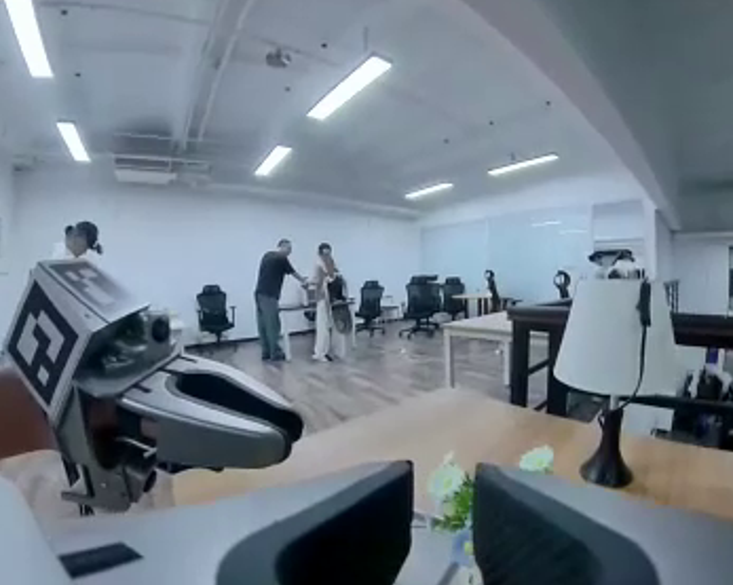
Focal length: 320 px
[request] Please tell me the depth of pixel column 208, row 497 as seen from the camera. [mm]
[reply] 503 millimetres
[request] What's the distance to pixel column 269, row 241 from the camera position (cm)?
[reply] 577.7 centimetres
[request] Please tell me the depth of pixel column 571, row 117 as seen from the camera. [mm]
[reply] 3462 millimetres
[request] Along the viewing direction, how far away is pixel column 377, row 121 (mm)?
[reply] 4388 millimetres
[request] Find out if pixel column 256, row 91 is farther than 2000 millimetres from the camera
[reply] yep
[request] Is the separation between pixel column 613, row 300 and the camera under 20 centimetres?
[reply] nope
